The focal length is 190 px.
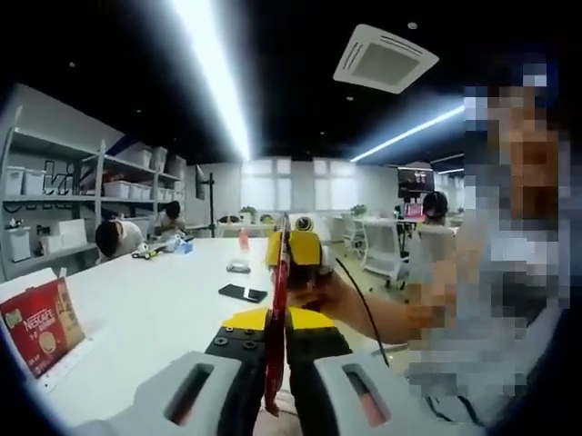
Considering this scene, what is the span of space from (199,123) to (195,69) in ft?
5.032

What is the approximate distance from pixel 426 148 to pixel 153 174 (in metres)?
6.303

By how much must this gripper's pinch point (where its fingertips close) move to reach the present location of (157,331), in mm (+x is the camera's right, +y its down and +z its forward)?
(-317, 234, 221)

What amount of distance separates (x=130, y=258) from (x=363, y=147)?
5.024 meters

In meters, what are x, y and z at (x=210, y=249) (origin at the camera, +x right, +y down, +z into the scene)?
(-0.537, 0.221, 1.323)

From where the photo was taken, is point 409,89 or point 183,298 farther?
point 409,89

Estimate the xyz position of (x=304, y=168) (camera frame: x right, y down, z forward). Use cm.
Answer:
(60.2, -150.3, 555.0)

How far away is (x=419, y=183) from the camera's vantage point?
2181 mm

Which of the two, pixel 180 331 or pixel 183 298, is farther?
pixel 183 298

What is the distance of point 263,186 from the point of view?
5.578 m

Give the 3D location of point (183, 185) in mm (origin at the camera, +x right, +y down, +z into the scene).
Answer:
(-2578, -854, 4393)

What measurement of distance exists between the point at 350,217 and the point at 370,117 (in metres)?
2.167

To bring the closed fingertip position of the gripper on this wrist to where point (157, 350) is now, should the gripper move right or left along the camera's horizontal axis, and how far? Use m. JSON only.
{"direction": "left", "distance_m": 0.274}

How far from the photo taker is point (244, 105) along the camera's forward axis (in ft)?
8.558

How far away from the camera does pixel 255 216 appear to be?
3836 millimetres

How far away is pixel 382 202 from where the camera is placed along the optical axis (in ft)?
17.903

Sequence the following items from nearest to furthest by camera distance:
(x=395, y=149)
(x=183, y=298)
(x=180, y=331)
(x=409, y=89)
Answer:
(x=180, y=331)
(x=183, y=298)
(x=409, y=89)
(x=395, y=149)

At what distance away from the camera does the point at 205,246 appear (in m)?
1.402

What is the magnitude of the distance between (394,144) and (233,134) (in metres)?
3.826

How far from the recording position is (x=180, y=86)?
1.797 meters

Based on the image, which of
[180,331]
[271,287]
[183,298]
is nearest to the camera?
[180,331]

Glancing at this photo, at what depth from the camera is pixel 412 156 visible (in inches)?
178.45

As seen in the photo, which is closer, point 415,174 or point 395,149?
point 415,174

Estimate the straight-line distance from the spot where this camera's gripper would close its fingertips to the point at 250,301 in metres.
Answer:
0.513

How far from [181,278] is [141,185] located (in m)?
2.704

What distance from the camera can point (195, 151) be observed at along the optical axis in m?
4.328

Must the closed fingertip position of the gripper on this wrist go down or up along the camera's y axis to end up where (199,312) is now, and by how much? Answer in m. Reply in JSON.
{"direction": "down", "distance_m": 0.224}
